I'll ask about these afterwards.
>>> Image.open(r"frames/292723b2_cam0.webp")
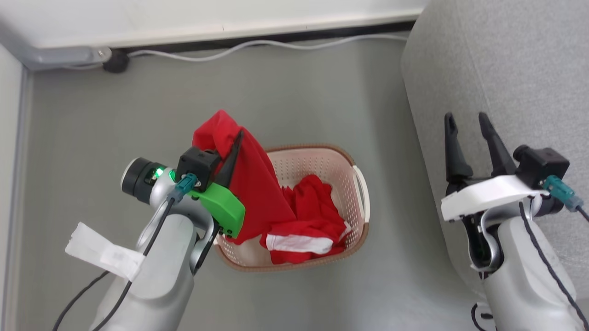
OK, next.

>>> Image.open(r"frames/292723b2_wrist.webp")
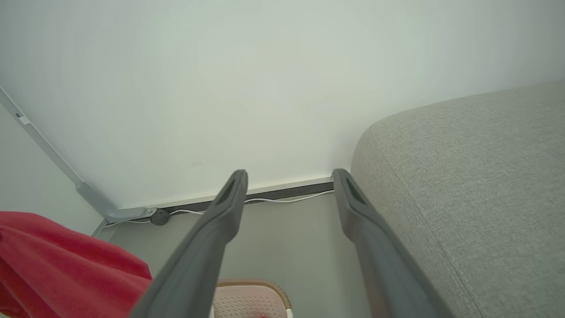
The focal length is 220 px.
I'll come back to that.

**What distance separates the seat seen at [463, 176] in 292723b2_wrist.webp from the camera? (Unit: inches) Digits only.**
9.1

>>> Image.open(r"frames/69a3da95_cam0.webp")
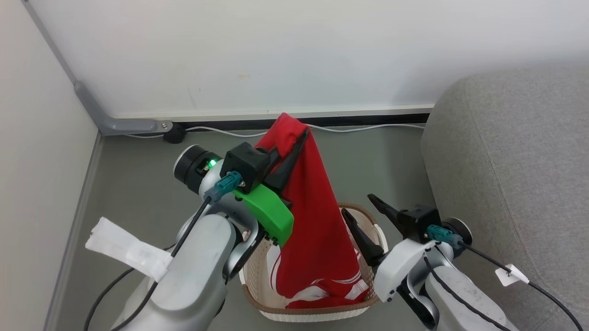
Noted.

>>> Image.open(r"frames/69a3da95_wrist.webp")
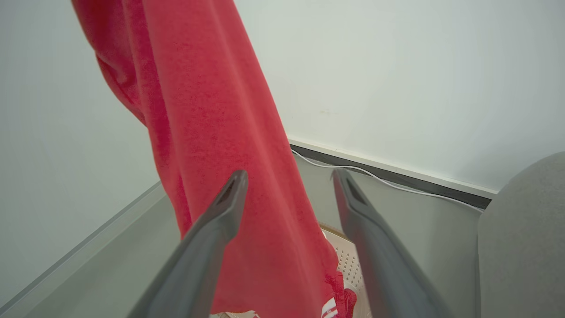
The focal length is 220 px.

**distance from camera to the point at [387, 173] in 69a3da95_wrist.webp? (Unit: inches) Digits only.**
25.3

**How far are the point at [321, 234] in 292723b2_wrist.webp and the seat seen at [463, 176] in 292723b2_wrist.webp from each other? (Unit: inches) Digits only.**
15.6

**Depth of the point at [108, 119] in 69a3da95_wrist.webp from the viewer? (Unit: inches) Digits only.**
18.2

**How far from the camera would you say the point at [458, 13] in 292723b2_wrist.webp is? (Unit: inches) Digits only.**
16.3

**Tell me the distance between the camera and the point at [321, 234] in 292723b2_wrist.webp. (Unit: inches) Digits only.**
22.5

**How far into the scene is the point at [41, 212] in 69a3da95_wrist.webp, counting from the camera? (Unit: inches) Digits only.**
16.4

